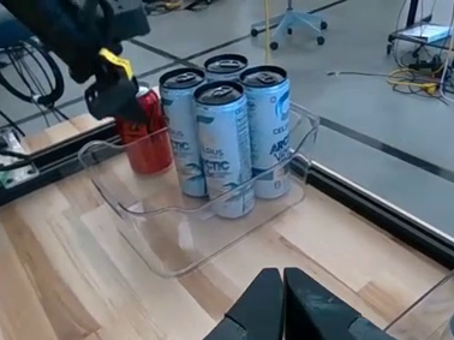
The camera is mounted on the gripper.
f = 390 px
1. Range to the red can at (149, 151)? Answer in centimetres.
55.9 centimeters
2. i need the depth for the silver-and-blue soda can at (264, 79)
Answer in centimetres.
43.0 centimeters
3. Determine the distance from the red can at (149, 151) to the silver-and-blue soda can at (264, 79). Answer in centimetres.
21.1 centimeters
